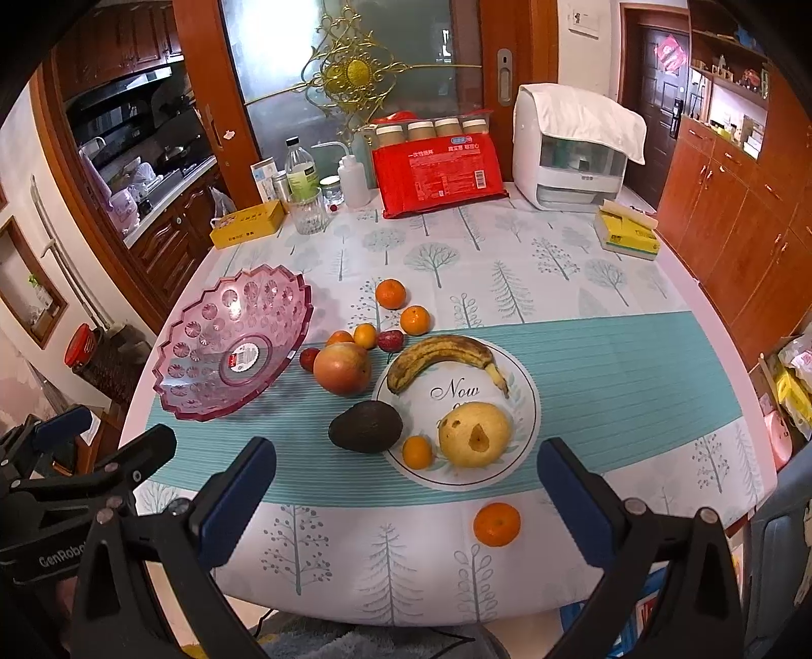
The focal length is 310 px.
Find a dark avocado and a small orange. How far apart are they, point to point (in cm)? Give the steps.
Dark avocado: at (366, 426), depth ≈ 30.6 cm
Small orange: at (417, 451), depth ≈ 30.5 cm
Offset in the image plane ≈ 5.9 cm
Depth offset = 30.6 − 30.5 = 0.1 cm
Straight-line distance = √(offset in the image plane² + depth offset²) = √(5.9² + 0.1²) = 5.9 cm
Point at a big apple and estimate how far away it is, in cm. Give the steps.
Position in the image: (340, 369)
Edge pixels: (313, 368), (371, 368)
Size in the image = 371 − 313 = 58 px
Actual size ≈ 6.8 cm
Depth = focal length × actual size ÷ size in the image = 310 × 6.8 ÷ 58 = 36.3 cm
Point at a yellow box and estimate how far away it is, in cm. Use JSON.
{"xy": [249, 223], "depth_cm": 62.6}
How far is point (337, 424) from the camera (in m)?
0.32
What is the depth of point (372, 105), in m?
0.58
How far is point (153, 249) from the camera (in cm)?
107.6
